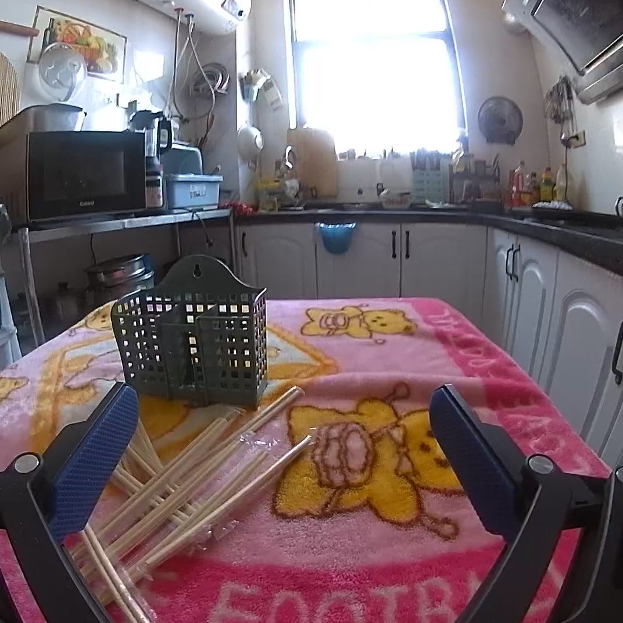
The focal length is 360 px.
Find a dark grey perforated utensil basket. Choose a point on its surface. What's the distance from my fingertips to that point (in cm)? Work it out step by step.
Where the fingertips would meet: at (287, 387), depth: about 12.9 cm
Dark grey perforated utensil basket: at (189, 336), depth: about 38.7 cm
Ahead = object depth - fingertip depth = 38.7 - 12.9 = 25.8 cm
Right of the fingertips: about -10.7 cm
Down from the fingertips: about 1.6 cm
Straight-line distance = sqrt(ahead^2 + right^2 + down^2) = sqrt(25.8^2 + (-10.7)^2 + 1.6^2) = 28.0 cm
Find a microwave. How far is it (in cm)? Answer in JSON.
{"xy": [44, 175], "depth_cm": 79.5}
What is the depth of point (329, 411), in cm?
36.8
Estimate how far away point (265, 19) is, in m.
2.051
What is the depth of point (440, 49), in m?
1.818
